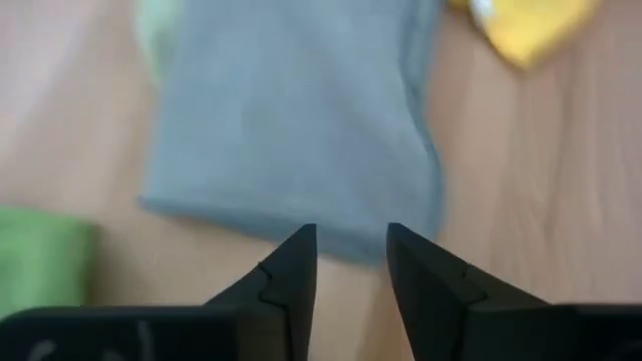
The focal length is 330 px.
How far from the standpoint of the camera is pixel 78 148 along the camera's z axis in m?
0.192

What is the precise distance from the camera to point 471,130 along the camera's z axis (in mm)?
168

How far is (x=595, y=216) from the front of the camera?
0.149m

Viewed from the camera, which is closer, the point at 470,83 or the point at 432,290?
the point at 432,290

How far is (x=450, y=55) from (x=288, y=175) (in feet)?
0.375

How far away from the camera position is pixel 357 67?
18.7 centimetres

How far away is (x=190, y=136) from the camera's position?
0.183 m

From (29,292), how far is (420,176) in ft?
0.597

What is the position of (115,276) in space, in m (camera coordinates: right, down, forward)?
(-0.107, 0.048, 0.165)

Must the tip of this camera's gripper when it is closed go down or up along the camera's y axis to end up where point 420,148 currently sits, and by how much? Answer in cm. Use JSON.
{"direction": "up", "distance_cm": 3.7}

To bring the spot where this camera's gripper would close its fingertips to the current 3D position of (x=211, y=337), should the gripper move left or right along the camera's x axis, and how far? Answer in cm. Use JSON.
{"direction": "left", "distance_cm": 2.3}

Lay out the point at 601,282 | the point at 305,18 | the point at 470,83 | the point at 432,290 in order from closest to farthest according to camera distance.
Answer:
the point at 432,290 → the point at 601,282 → the point at 470,83 → the point at 305,18

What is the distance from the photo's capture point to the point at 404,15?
194mm

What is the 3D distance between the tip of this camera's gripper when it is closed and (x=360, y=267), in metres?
0.050

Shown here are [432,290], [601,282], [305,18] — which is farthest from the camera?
[305,18]

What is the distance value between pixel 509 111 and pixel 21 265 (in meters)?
0.246

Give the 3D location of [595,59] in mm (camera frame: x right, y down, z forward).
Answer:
(146, -66, 173)

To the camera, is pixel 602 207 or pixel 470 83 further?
pixel 470 83

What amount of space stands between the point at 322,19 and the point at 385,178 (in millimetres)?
108

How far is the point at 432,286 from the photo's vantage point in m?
0.072

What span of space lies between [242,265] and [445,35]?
17.1 centimetres

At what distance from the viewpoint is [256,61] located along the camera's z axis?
0.632ft

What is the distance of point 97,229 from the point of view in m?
0.175

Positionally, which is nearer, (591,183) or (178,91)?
(591,183)

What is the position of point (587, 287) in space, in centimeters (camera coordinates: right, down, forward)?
(11.6, 4.6, 14.1)

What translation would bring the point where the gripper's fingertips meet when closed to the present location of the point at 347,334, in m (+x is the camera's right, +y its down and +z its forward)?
(0.001, 0.049, 0.036)

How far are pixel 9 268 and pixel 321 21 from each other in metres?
0.204
